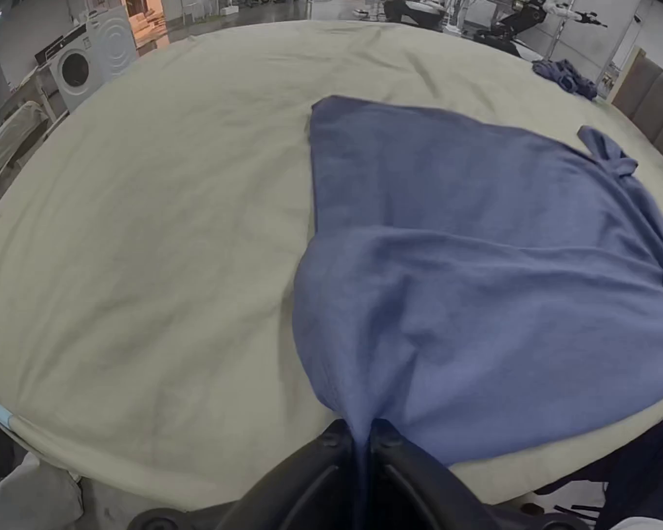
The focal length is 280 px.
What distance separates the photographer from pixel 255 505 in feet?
0.193

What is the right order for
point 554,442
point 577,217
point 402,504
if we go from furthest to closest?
1. point 577,217
2. point 554,442
3. point 402,504

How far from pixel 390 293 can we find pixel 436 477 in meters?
0.108

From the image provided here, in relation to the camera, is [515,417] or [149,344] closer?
[515,417]

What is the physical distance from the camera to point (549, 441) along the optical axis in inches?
4.57

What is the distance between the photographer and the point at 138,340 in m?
0.147

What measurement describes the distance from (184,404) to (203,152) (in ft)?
0.743

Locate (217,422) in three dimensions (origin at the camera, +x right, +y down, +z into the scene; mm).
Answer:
(-63, 81, 124)

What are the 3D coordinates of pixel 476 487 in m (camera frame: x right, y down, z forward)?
(0.083, 0.130, 0.110)

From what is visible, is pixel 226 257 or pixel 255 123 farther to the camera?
pixel 255 123

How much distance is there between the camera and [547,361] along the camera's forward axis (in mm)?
142

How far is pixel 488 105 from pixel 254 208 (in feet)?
1.216

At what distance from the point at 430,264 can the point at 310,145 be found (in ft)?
0.499

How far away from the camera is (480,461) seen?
120 millimetres

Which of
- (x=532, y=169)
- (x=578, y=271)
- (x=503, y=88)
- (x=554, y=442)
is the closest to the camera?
(x=554, y=442)

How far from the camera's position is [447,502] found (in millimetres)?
54

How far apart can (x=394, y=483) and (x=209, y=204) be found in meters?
0.216

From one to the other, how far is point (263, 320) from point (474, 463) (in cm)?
15.4

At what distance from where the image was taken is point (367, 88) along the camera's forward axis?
321 millimetres

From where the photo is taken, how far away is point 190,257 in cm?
17.9

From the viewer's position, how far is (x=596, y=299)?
6.41 inches

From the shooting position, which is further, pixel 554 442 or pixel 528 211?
pixel 528 211

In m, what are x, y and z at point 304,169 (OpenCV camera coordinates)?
(-0.023, -0.080, 0.224)
